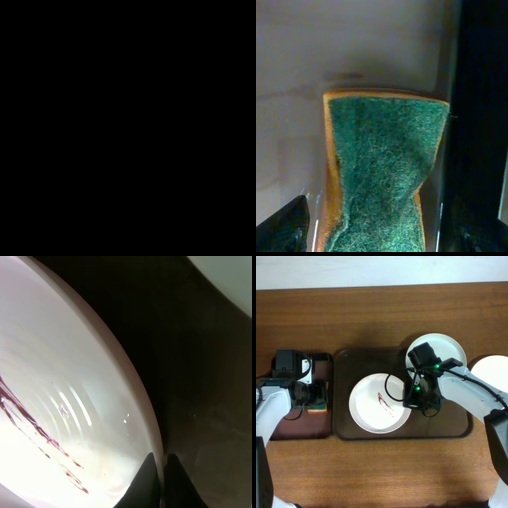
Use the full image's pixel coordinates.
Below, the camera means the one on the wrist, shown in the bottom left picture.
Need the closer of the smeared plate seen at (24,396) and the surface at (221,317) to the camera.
the surface at (221,317)
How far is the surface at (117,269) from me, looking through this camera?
8 centimeters
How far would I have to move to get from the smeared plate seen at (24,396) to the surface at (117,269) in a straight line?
8 centimeters
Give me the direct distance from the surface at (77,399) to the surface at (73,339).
3 centimeters
